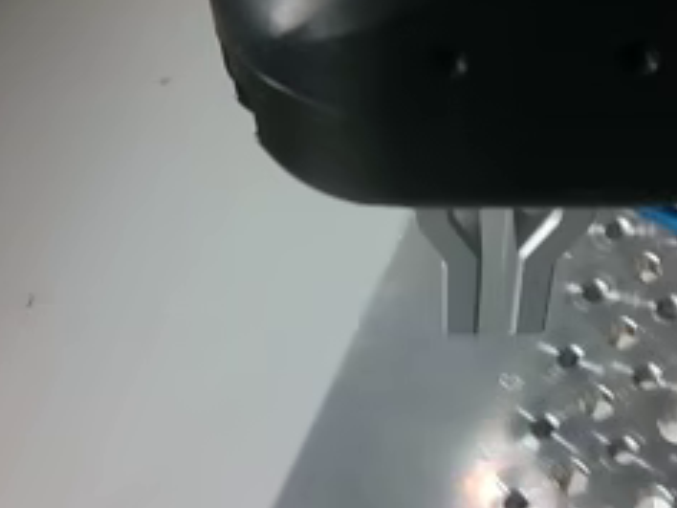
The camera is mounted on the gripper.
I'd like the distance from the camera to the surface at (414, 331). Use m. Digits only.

0.243

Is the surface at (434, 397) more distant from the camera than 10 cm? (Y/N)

Y

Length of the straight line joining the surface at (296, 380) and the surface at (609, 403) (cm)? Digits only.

9.1

